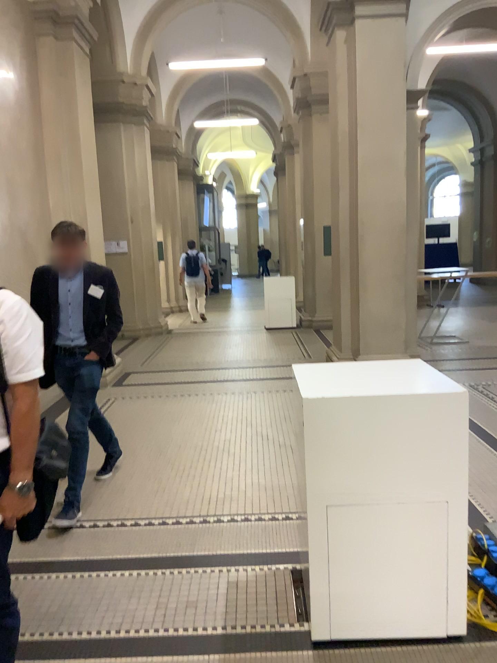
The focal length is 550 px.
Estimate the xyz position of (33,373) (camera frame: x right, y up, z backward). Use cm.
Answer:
(-67, -15, -174)

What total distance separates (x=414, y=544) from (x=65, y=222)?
2.56 metres

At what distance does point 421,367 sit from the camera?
2328 mm

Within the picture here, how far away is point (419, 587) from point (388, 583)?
0.12 m

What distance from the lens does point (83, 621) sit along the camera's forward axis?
233 centimetres

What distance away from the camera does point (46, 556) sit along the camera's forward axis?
9.22 ft

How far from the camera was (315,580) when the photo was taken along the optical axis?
215 centimetres

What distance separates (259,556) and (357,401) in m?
1.22

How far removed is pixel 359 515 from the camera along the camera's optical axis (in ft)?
6.85

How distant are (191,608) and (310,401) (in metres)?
1.11

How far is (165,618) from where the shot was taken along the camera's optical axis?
2328mm

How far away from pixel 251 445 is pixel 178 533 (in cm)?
133

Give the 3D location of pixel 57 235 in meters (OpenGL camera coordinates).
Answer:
(-1.12, 0.52, -3.24)

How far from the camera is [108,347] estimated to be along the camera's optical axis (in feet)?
11.6

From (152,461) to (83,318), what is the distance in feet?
4.09

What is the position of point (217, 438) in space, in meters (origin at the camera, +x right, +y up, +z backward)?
(-0.24, -0.92, -4.48)

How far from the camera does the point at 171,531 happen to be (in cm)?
306

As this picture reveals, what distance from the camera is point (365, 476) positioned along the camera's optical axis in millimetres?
2062
